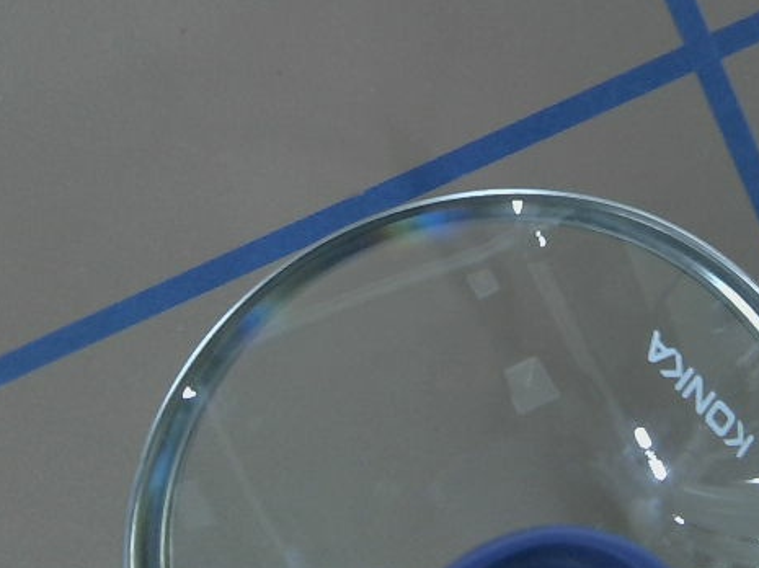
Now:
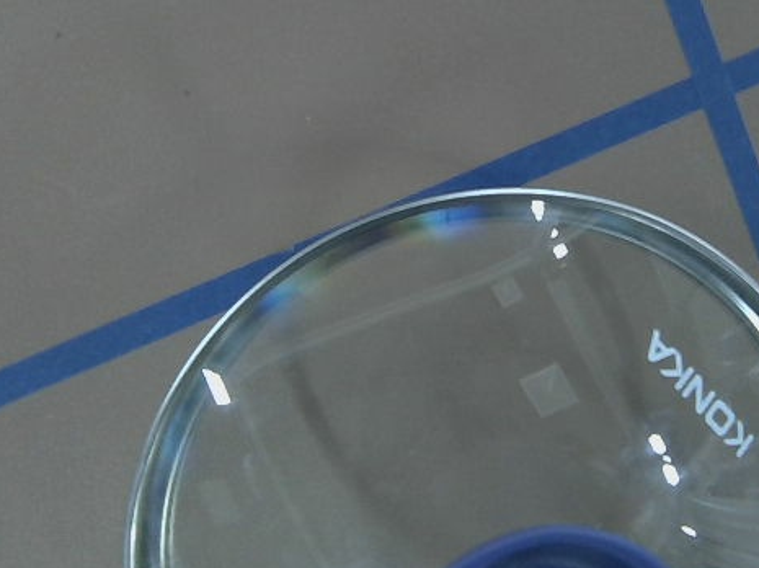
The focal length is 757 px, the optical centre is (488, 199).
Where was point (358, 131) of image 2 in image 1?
[411, 102]
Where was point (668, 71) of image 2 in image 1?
[661, 42]
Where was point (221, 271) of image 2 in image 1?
[307, 217]
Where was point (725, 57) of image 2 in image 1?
[712, 28]
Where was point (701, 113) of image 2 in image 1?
[692, 75]
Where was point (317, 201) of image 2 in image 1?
[380, 159]
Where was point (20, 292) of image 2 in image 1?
[155, 237]
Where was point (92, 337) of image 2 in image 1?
[210, 271]
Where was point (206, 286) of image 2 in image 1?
[296, 229]
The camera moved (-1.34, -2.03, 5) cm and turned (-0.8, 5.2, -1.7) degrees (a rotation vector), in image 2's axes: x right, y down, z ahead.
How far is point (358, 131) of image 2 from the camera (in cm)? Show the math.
Same point in image 1: (411, 102)
Lens distortion: small
With the camera's turn undone = (411, 102) rotated by (0.8, -5.2, 1.7) degrees = (344, 87)
Parallax in y = 87 - 131 = -44 px
Pixels from centre = 87 - 199 = -112 px
Depth = (focal length * move down - pixels from centre * move ahead) / parallax = (757 * (-2.03) - (-112) * 5) / (-44) = (-1536.71 - (-560)) / (-44) = -976.71 / (-44) = 22.2 cm
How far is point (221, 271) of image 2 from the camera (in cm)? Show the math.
Same point in image 1: (307, 217)
Lens distortion: small
With the camera's turn undone = (307, 217) rotated by (0.8, -5.2, 1.7) degrees = (232, 200)
Parallax in y = 200 - 271 = -71 px
Pixels from centre = 200 - 199 = 1 px
Depth = (focal length * move down - pixels from centre * move ahead) / parallax = (757 * (-2.03) - 1 * 5) / (-71) = (-1536.71 - 5) / (-71) = -1541.71 / (-71) = 21.7 cm
